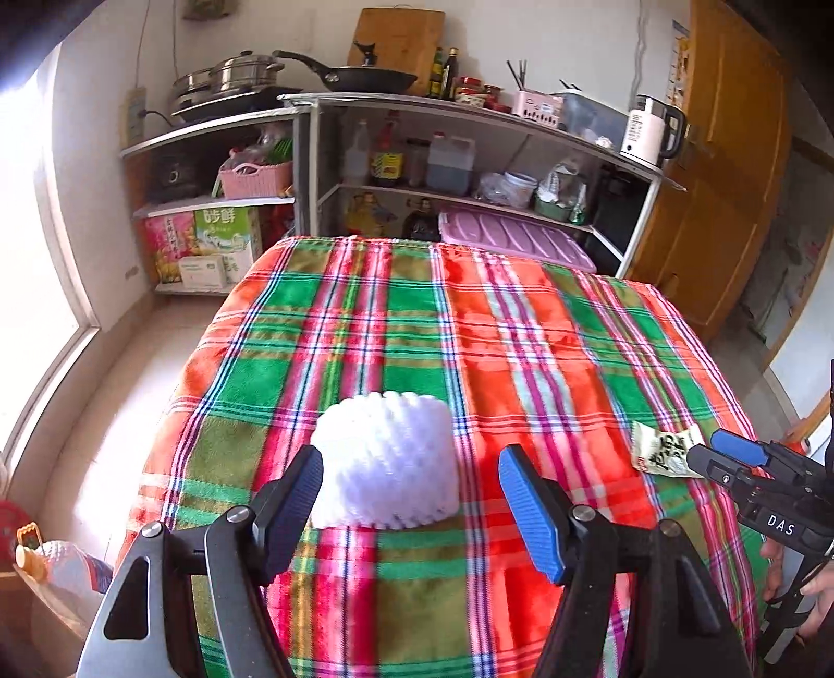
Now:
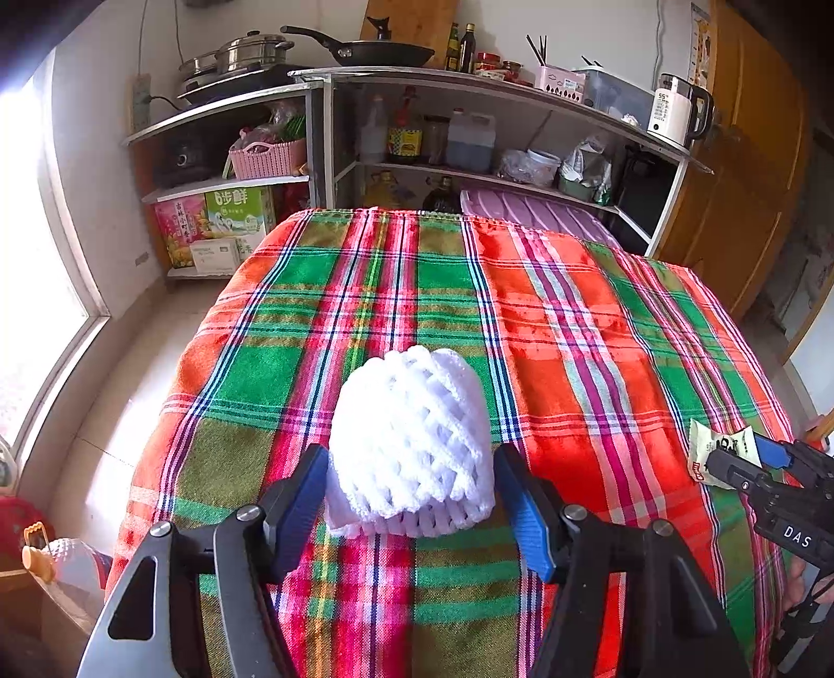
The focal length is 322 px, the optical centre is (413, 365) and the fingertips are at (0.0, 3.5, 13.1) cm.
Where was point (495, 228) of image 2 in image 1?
[461, 255]
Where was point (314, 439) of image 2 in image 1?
[300, 434]
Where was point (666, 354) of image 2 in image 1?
[616, 364]
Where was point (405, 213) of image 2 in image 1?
[381, 241]
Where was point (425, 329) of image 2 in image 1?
[392, 345]
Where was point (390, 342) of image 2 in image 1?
[363, 356]
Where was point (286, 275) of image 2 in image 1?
[275, 297]
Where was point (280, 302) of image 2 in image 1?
[271, 322]
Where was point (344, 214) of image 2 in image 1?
[326, 242]
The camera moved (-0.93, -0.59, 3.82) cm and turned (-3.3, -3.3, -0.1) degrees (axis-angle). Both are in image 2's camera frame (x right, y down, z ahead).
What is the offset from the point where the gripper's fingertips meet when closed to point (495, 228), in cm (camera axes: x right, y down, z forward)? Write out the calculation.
Match in image 1: (461, 255)
Lens distortion: too large to triangulate
Estimated depth ≈ 30.3 cm
Right of the camera ≈ 8.5 cm
Down from the camera ≈ -14.1 cm
Offset = (right, down, depth) - fingertips = (8.5, -14.1, 30.3) - (0.0, 3.5, 13.1) = (8.5, -17.6, 17.2) cm
Would the fingertips close on that exact spot? no
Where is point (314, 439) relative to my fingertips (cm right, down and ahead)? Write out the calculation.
Match in image 1: (300, 434)
Lens distortion: small
Corrected for the turn = (300, 434) rotated by (3.3, 3.3, 0.1) degrees = (321, 414)
Shift in y = 414 - 439 = -25 px
Pixels from centre = 414 - 365 = 49 px
Depth = (focal length × move down - pixels from centre × move ahead) / shift = (322 × (-0.59) - 49 × 3.82) / (-25) = (-189.98 - 187.18) / (-25) = -377.16 / (-25) = 15.1 cm
Right of the camera ≈ -4.9 cm
Down from the camera ≈ 3.7 cm
Offset = (right, down, depth) - fingertips = (-4.9, 3.7, 15.1) - (0.0, 3.5, 13.1) = (-4.9, 0.2, 2.0) cm
Would the fingertips close on that exact spot? no
